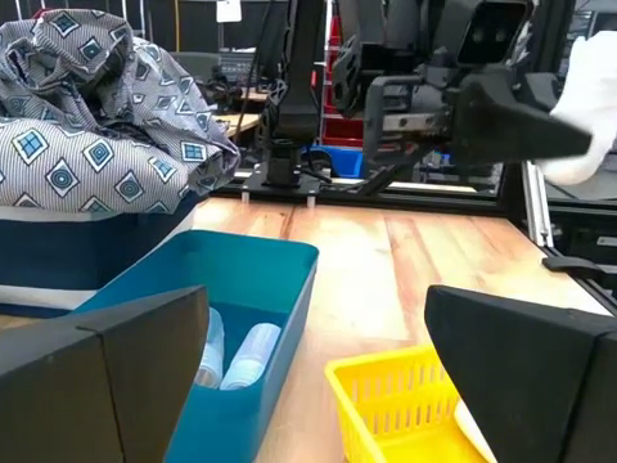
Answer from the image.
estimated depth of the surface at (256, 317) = 14 inches
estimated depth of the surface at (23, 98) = 11 inches
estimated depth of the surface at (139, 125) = 12 inches
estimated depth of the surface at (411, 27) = 14 inches
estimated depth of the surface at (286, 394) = 11 inches
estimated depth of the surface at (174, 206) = 11 inches
